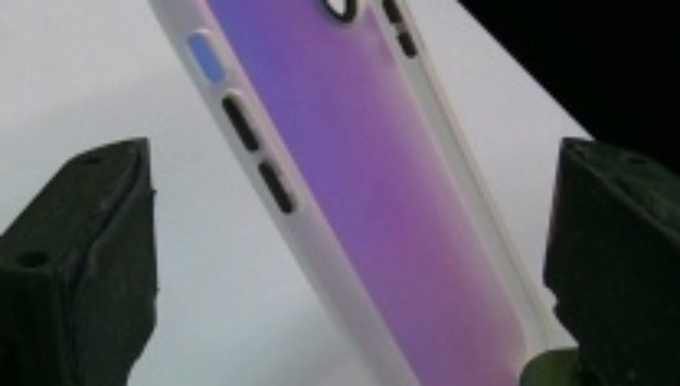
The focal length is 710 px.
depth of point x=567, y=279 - 10.7cm
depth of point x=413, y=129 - 18.1cm
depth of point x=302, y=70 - 14.4cm
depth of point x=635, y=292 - 8.9cm
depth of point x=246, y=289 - 31.6cm
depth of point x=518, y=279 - 20.3cm
